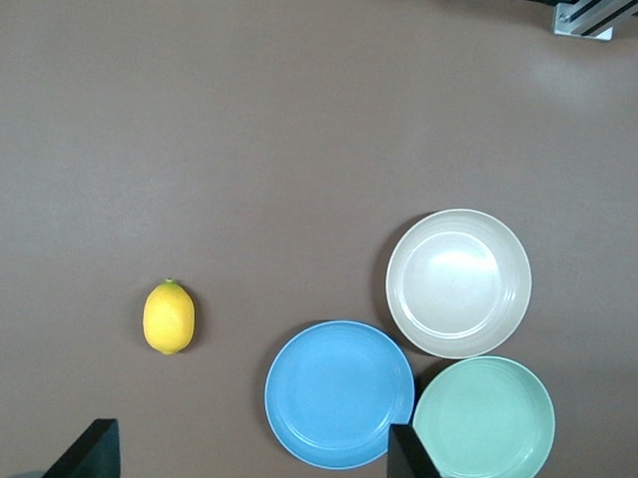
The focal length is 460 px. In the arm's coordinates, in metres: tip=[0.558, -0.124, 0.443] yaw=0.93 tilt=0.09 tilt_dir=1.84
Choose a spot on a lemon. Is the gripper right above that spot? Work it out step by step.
Lemon: pixel (168, 309)
Where the gripper would land: (257, 315)
Offset right in the picture ≈ -0.106 m
Offset up in the picture ≈ 0.015 m
Picture right, in the arm's axes = (cos(yaw), sin(yaw)) = (cos(0.93), sin(0.93)) = (0.598, 0.802)
Picture up, in the arm's axes = (-sin(yaw), cos(yaw)) = (-0.802, 0.598)
Move = offset right × picture right + offset up × picture up = -0.106 × (0.598, 0.802) + 0.015 × (-0.802, 0.598) = (-0.075, -0.076) m
Target = tip + move = (0.558, -0.124) + (-0.075, -0.076) = (0.483, -0.200) m
Length of the move = √((-0.075)² + (-0.076)²) = 0.107 m
Lined up (within 0.02 m)? 0.107 ≥ 0.02, so no
